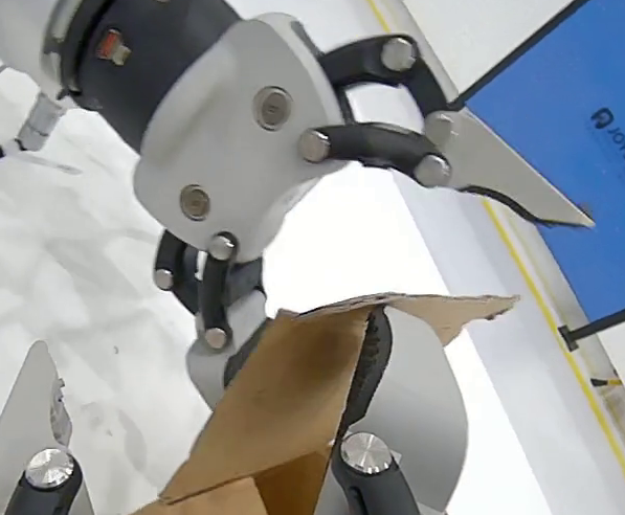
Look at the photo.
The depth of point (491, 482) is 1.4 feet.
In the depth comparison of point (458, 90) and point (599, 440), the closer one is point (599, 440).
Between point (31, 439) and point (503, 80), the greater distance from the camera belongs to point (503, 80).
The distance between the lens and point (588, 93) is 8.4 feet.
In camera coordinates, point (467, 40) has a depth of 9.4 feet.
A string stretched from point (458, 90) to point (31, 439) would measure 10.0 feet.
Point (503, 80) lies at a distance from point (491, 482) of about 8.8 feet.
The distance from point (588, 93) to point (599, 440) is 5.0 feet.
